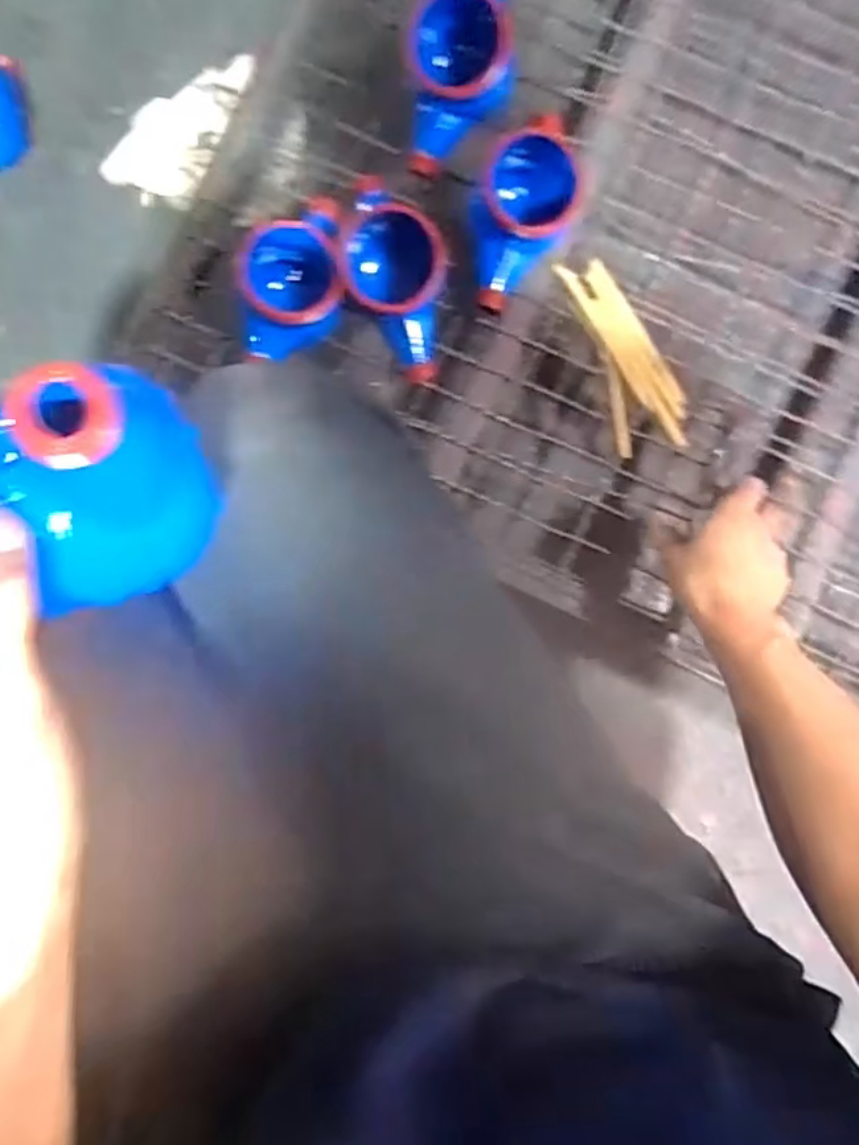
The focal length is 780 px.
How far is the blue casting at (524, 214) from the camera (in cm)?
64.2
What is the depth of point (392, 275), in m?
0.601
